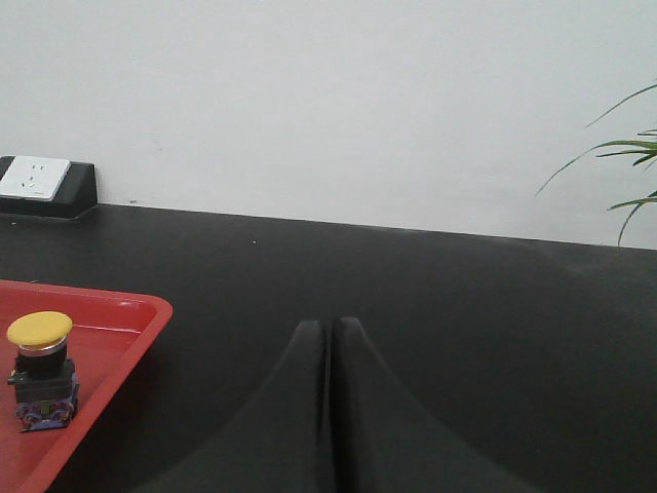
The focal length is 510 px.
depth order the spot at x=109, y=267 vs the spot at x=373, y=478 - farther = The spot at x=109, y=267
the spot at x=44, y=314 depth from viewpoint = 36 cm
lens-to-spot at x=385, y=464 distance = 6 cm
